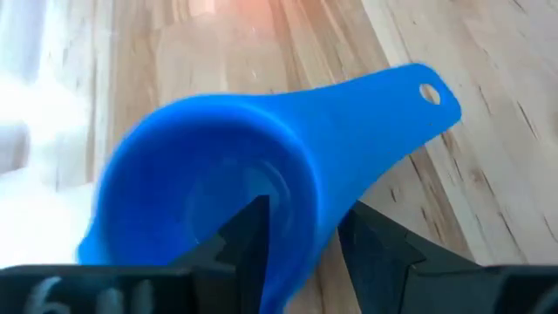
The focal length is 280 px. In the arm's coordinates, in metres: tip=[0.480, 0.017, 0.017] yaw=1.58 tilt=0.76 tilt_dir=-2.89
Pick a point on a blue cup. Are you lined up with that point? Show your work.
Blue cup: pixel (196, 184)
Going straight down, the gripper lands at: (314, 218)
Gap right in the image ≈ -0.049 m
Gap up in the image ≈ 0.012 m
Image right, in the arm's axes = (cos(yaw), sin(yaw)) = (cos(1.58), sin(1.58)) = (-0.009, 1.000)
Image up, in the arm's axes = (-sin(yaw), cos(yaw)) = (-1.000, -0.009)
Move = gap right × image right + gap up × image up = -0.049 × (-0.009, 1.000) + 0.012 × (-1.000, -0.009) = (-0.012, -0.049) m
Target = tip + move = (0.480, 0.017) + (-0.012, -0.049) = (0.468, -0.032) m
Distance to move = √((-0.012)² + (-0.049)²) = 0.050 m
Lined up (within 0.02 m)? 0.050 ≥ 0.02, so no
